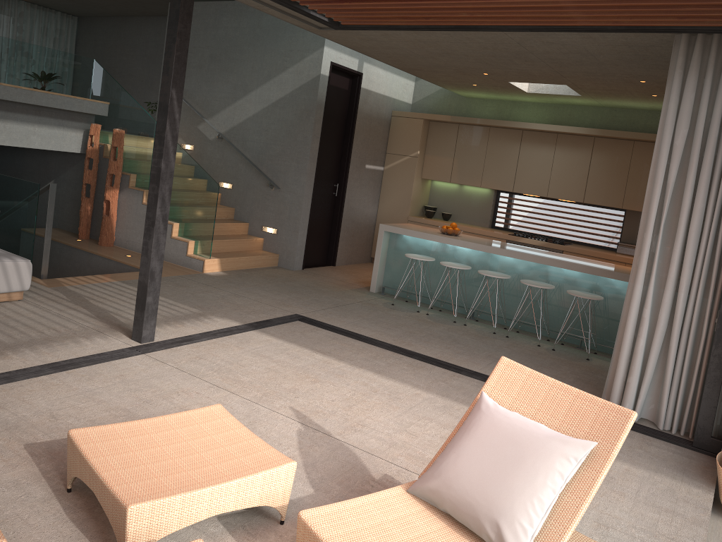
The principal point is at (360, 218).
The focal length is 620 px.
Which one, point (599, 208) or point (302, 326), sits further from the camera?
point (599, 208)

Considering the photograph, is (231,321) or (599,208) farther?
(599,208)

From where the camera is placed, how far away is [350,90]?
31.0 feet

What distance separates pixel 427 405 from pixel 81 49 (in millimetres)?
14903

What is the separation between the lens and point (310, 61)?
868 centimetres

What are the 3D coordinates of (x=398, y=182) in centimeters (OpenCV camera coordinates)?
(61, -60, 1025)

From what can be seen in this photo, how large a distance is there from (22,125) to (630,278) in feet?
24.6

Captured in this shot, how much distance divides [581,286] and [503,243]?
3.95 ft

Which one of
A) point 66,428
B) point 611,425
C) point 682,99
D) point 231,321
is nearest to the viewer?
point 611,425

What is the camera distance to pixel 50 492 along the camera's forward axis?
2.79 metres

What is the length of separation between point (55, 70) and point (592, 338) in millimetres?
7495

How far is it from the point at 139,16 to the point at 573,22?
12.9 meters

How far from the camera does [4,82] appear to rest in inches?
307

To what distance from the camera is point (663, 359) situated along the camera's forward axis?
15.6 feet

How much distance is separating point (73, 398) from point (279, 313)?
2.75 m

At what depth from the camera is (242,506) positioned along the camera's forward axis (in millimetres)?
2632

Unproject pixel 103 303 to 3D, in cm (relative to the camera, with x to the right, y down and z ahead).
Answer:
(-241, 79, 583)

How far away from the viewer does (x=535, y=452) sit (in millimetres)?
2495

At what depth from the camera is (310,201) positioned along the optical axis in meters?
8.87

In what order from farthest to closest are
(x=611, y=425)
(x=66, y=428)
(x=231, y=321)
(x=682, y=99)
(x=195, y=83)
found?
(x=195, y=83) → (x=231, y=321) → (x=682, y=99) → (x=66, y=428) → (x=611, y=425)

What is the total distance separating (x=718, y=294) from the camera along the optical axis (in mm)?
4443

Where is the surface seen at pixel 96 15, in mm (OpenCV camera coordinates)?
(-6555, -5033, 15426)

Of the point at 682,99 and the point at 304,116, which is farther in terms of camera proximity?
the point at 304,116
